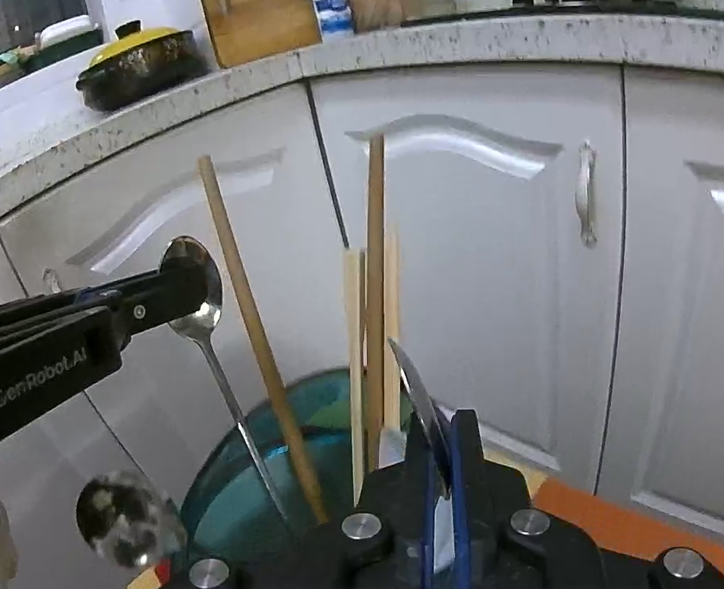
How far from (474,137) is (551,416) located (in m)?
0.416

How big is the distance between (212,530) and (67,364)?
111mm

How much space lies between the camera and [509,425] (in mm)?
754

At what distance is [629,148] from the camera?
0.394 metres

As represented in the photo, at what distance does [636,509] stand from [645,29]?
0.666 metres

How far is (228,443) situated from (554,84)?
41.8cm

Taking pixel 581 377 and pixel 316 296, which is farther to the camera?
pixel 316 296

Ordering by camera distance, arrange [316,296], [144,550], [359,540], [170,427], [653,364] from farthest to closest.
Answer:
[316,296], [170,427], [653,364], [144,550], [359,540]

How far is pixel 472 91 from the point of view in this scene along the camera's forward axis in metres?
0.487

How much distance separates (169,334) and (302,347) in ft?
0.800

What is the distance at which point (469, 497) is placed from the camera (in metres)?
0.087

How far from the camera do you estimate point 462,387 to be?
79.3cm

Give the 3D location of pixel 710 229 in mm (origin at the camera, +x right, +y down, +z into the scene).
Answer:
(318, -63, 368)

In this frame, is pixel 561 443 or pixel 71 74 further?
pixel 71 74

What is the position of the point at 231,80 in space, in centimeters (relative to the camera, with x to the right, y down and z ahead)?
(-17.3, -26.9, 56.9)

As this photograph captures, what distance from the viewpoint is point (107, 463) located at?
0.593 metres

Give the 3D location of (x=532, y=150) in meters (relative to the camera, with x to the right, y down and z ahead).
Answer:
(0.174, -0.151, 0.474)

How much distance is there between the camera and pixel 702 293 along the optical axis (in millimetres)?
402

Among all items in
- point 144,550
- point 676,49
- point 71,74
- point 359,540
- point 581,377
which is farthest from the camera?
point 71,74

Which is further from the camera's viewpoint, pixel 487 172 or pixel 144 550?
pixel 487 172

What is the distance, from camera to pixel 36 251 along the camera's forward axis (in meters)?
0.477

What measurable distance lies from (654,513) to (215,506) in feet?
2.243

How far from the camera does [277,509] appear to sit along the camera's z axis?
0.196 meters
